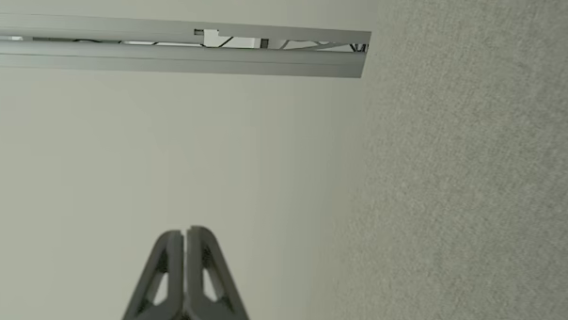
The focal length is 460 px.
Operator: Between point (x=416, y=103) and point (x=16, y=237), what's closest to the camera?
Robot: point (x=416, y=103)
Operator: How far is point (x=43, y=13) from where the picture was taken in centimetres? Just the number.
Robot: 62.7
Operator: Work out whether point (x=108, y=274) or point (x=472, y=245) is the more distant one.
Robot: point (x=108, y=274)
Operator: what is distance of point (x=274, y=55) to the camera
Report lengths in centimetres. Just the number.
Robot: 71.8
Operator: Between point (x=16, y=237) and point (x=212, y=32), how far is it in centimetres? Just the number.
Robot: 50.0
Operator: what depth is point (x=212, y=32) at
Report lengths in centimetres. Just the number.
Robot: 69.1
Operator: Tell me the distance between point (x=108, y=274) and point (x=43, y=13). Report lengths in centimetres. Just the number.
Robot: 47.4
